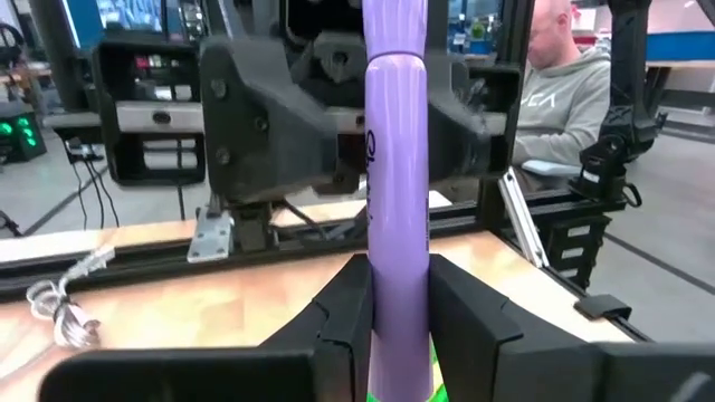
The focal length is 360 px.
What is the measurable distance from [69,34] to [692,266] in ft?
9.115

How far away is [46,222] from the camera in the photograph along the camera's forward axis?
2529mm

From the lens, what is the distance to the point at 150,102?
0.459 ft

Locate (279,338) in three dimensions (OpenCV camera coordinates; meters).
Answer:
(-0.014, 0.023, 0.061)

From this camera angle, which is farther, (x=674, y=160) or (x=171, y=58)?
(x=674, y=160)

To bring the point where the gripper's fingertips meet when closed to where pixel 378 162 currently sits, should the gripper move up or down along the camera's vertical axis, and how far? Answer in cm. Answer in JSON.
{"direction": "up", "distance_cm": 3.0}

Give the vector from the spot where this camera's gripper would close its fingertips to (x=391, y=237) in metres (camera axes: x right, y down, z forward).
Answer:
(-0.002, -0.011, -0.015)

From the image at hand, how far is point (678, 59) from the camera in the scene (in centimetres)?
262.6

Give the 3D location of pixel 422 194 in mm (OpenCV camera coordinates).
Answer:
(17, -3, 96)

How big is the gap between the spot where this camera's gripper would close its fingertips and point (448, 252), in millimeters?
423

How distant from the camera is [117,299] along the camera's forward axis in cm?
41.7

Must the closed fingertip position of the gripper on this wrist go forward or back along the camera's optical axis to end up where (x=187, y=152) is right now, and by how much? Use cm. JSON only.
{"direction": "forward", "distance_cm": 4.4}

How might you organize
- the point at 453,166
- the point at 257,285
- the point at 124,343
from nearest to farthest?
the point at 453,166
the point at 124,343
the point at 257,285

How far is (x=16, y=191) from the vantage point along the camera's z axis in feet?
10.041

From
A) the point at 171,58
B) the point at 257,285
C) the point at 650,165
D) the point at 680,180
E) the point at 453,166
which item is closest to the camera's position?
the point at 453,166

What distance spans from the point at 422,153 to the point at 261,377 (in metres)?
0.072

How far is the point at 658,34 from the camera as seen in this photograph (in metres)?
2.712

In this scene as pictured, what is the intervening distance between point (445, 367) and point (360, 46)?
0.137 meters

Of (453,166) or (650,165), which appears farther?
(650,165)

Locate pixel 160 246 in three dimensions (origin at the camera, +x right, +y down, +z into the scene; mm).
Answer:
(-277, 58, 498)

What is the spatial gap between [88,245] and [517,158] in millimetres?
1188

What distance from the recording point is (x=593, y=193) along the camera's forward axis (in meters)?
0.636

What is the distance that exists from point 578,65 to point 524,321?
1.463m

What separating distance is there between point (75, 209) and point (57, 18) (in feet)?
8.837

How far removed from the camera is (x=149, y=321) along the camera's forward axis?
1.267 ft

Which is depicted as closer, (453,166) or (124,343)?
(453,166)

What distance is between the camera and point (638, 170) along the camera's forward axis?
135.49 inches
